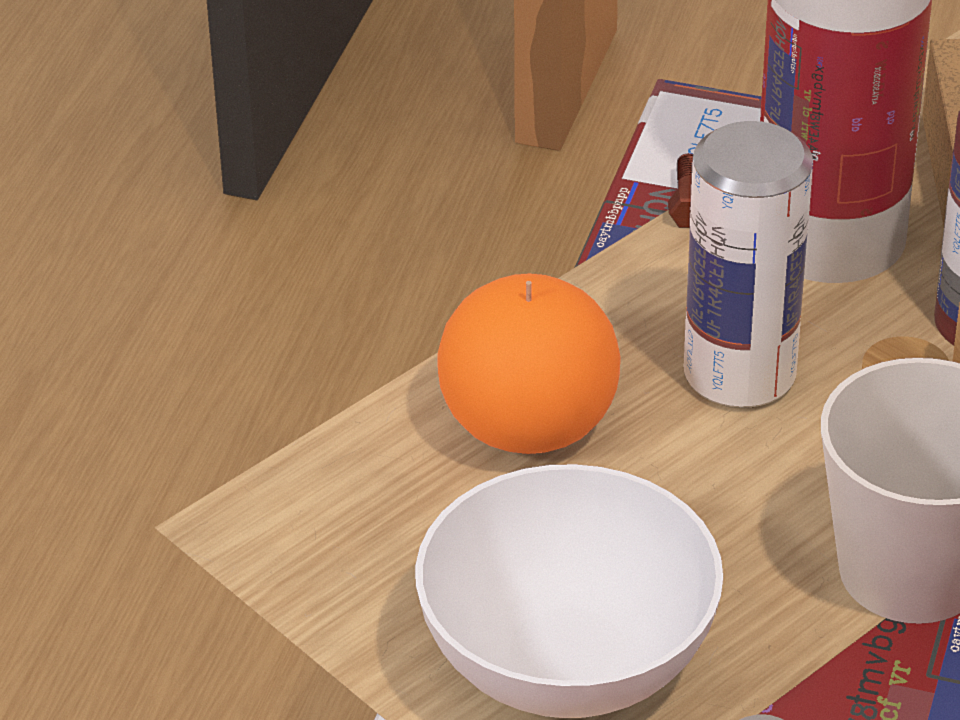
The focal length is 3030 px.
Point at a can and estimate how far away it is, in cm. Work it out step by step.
Position in the image: (746, 263)
Edge pixels: (688, 260), (804, 268)
Size in the image = √((804 − 688)² + (268 − 260)²) = 116 px
Physical size ≈ 5.2 cm
Depth = focal length × physical size / size in the image = 3030 × 5.2 / 116 = 135.8 cm
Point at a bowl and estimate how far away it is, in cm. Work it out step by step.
Position in the image: (569, 588)
Edge pixels: (418, 591), (720, 591)
Size in the image = 720 − 418 = 302 px
Physical size ≈ 12.5 cm
Depth = focal length × physical size / size in the image = 3030 × 12.5 / 302 = 125.4 cm
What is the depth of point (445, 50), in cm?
312.0
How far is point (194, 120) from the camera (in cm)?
303.6
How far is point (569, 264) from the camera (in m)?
2.863
